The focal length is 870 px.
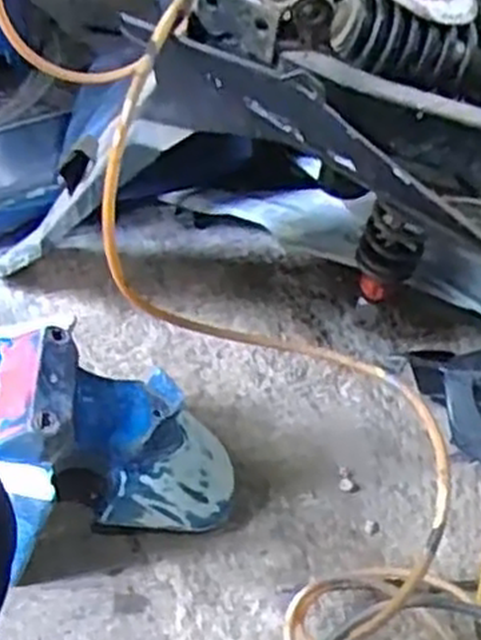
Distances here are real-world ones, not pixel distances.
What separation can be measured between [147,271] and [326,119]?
17.65 inches

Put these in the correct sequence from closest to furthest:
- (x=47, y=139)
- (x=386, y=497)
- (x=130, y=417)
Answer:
(x=130, y=417) → (x=386, y=497) → (x=47, y=139)

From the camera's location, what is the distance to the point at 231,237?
1056mm

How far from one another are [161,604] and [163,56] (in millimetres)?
441

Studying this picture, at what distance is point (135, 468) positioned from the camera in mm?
707

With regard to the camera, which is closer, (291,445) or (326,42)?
(326,42)

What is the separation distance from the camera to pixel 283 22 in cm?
57.5

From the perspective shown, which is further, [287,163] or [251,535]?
[287,163]

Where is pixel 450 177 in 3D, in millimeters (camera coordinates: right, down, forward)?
(136, -92, 594)

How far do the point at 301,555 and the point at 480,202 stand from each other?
36.1 centimetres

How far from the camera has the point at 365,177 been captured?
59.9 cm

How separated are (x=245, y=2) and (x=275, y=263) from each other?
45.6 centimetres

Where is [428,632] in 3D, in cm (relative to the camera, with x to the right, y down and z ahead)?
(15.9, 26.6, 74.4)

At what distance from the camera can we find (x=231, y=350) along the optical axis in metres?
0.928

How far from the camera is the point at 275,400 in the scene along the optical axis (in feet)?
2.964

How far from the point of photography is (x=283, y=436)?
87.1 centimetres

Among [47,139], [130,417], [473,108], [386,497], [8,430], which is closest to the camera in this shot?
[473,108]

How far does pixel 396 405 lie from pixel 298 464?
12.9 cm

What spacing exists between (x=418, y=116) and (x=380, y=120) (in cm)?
2.5

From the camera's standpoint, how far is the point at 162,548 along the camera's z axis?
76.9 centimetres

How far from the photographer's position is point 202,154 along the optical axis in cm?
97.9

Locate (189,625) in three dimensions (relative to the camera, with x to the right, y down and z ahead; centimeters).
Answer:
(-4.3, 25.8, 71.9)

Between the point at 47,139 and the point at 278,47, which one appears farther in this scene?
the point at 47,139
